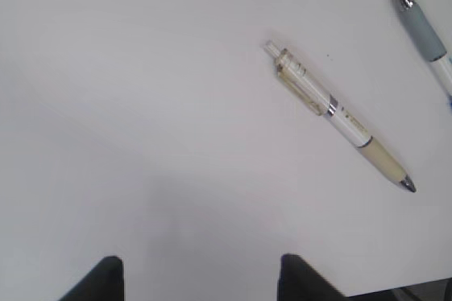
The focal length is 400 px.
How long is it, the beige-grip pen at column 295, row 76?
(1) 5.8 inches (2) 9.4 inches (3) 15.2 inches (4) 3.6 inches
(1)
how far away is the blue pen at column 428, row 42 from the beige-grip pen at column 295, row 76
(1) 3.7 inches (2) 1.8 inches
(1)
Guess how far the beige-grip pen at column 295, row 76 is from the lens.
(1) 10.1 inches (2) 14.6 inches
(1)
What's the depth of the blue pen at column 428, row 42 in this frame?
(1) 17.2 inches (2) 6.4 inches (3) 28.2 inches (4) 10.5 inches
(4)
